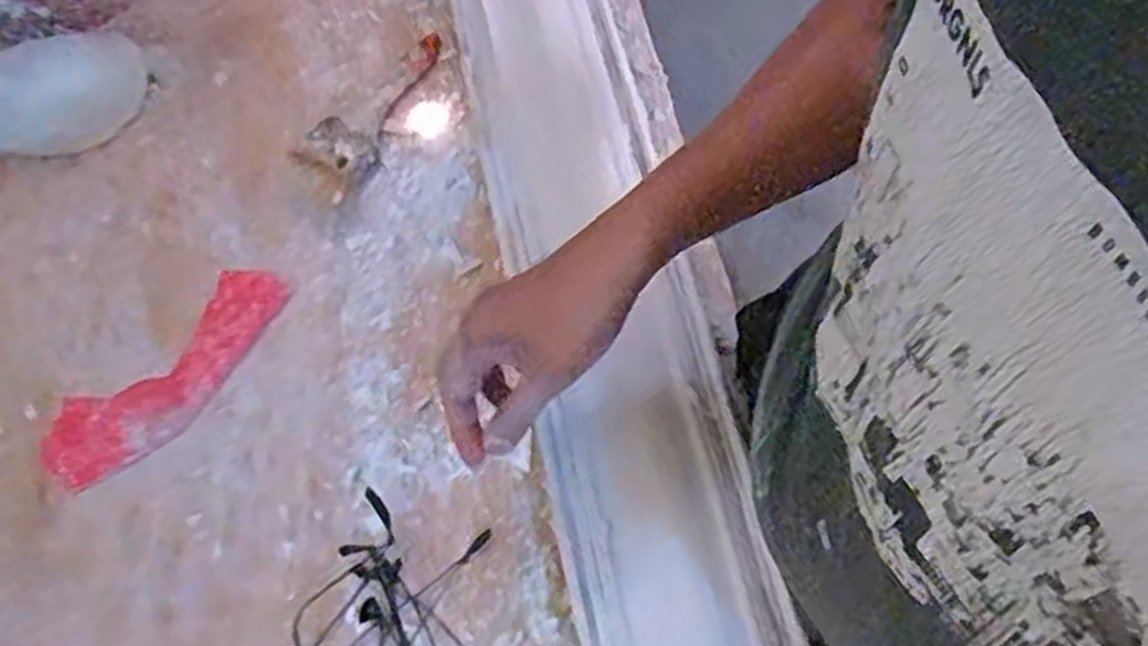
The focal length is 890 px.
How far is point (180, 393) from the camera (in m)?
0.680
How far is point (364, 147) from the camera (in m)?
0.753
